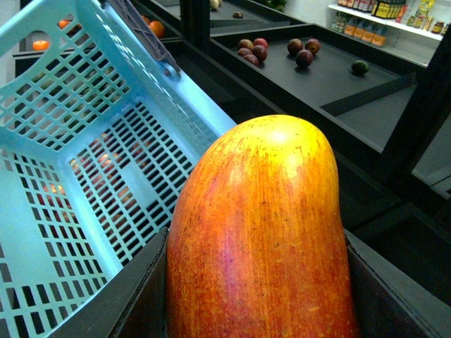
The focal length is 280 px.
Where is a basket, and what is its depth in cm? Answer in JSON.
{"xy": [63, 112], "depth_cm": 48.1}
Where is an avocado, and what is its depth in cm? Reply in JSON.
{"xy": [359, 67], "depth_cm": 129.4}
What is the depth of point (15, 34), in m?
0.357
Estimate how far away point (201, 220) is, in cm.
7.6
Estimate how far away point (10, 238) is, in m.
0.323
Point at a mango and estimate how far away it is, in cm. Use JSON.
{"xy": [261, 232], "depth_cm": 7.1}
